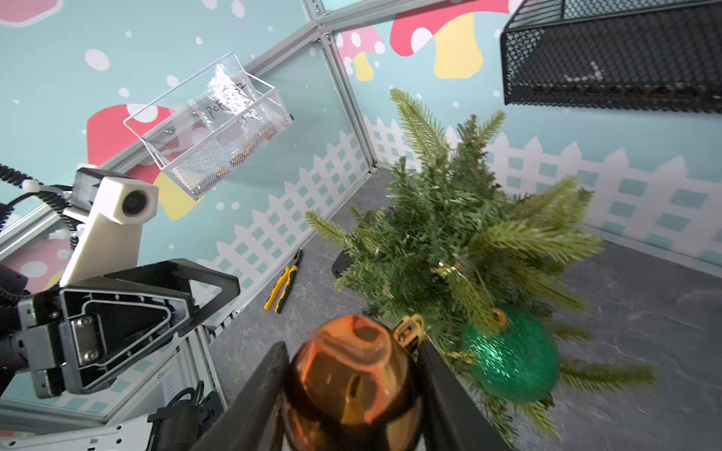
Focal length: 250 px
| the spot at pixel (172,108) camera depth (centimeters) | 51.4 |
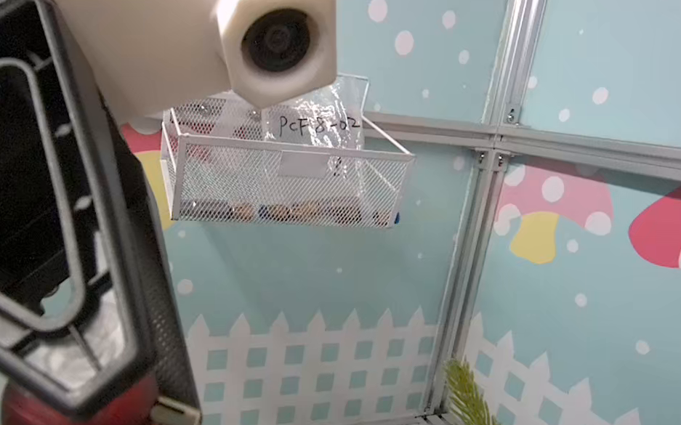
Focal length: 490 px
| the spot at pixel (440,409) camera depth (centimeters) | 85.4 |
